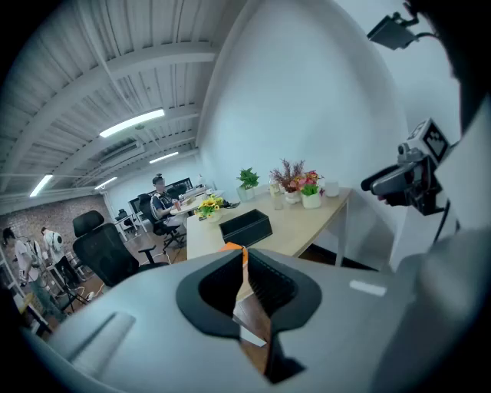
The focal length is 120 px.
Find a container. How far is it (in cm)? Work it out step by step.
Position in the image: (251, 227)
Edges: (223, 240), (268, 220)
Size in the image = sqrt((268 - 223)^2 + (240 - 220)^2) = 49 px
True size: about 19.8 cm
Depth = focal length * true size / size in the image = 120 * 19.8 / 49 = 48.5 cm
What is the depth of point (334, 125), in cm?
58.4
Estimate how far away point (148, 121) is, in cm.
192.6
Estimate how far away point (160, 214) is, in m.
1.808
